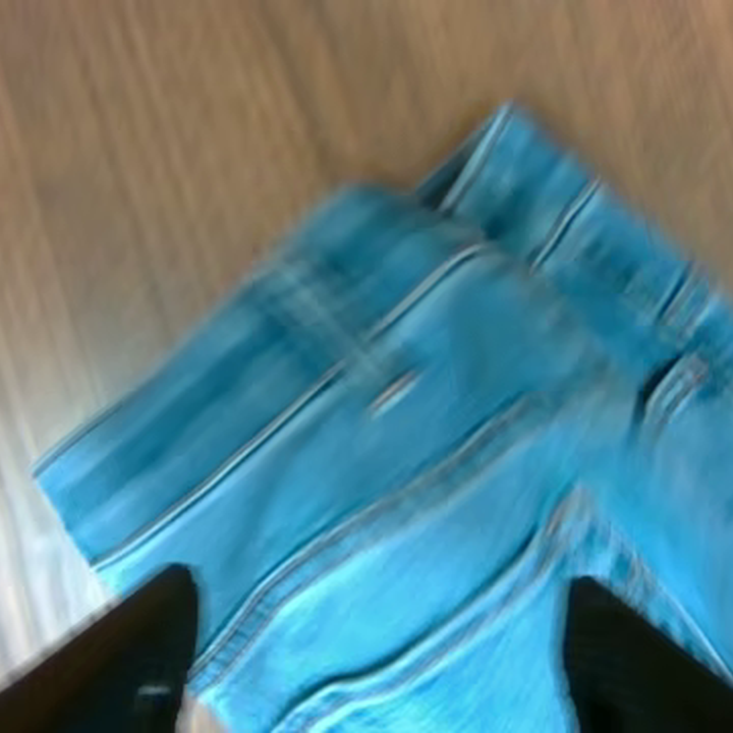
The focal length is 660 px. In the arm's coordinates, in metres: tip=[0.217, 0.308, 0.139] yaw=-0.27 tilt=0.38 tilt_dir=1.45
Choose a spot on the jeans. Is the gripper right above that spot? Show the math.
Jeans: at (475, 414)
Spot straight below the gripper: (406, 432)
Error right in the image ≈ 0.024 m
Error up in the image ≈ 0.007 m
Image right, in the arm's axes = (cos(yaw), sin(yaw)) = (cos(-0.27), sin(-0.27)) = (0.964, -0.267)
Image up, in the arm's axes = (-sin(yaw), cos(yaw)) = (0.267, 0.964)
Move = error right × image right + error up × image up = 0.024 × (0.964, -0.267) + 0.007 × (0.267, 0.964) = (0.025, 0.000) m
Goal = tip + move = (0.217, 0.308) + (0.025, 0.000) = (0.242, 0.308) m
Length of the move = √(0.025² + 0.000²) = 0.025 m
Lined up (within 0.02 m)? 0.025 ≥ 0.02, so no
